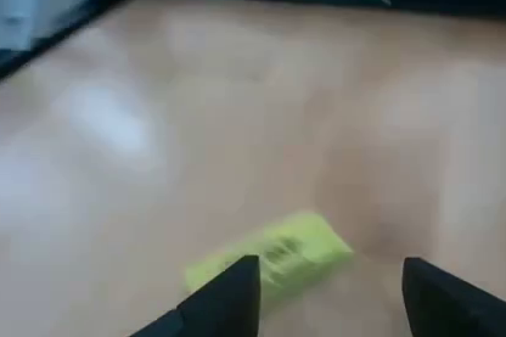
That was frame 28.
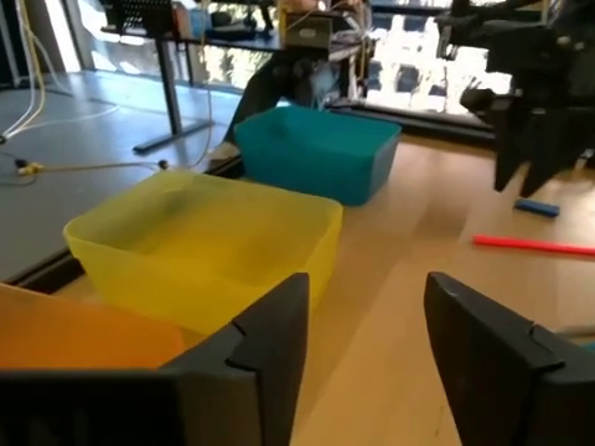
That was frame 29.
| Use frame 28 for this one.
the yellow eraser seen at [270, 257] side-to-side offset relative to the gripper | 2.0 cm to the left |
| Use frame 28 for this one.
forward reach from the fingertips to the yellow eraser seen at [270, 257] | 0.8 cm |
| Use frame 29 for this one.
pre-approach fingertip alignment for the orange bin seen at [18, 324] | 21.0 cm to the left, 8.9 cm down |
